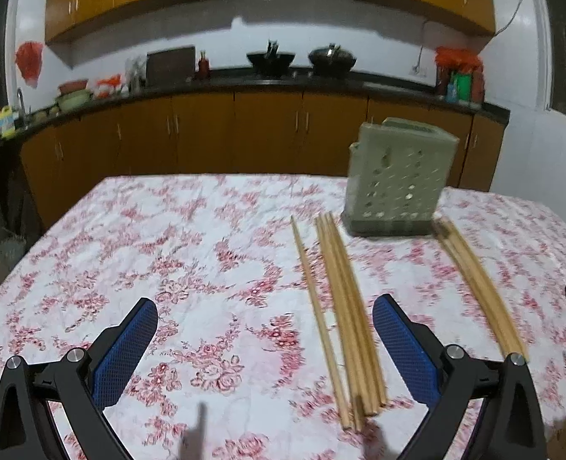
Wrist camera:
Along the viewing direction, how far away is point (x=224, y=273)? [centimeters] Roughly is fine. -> The z-distance from the camera to point (x=224, y=273) is 27 cm.
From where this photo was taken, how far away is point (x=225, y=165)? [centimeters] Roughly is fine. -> The z-distance from the camera to point (x=225, y=165) is 154 cm.
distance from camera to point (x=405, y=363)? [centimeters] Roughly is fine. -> From the viewpoint of this photo, point (x=405, y=363) is 8 cm away.
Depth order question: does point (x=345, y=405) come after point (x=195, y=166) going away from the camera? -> No
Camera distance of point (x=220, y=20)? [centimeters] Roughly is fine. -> Seen from the camera, point (x=220, y=20) lies at a depth of 145 cm.
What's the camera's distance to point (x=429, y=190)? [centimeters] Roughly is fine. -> Point (x=429, y=190) has a depth from the camera of 30 cm.
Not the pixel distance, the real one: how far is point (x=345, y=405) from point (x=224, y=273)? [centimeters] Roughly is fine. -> Straight-line distance, point (x=345, y=405) to point (x=224, y=273): 18 cm.
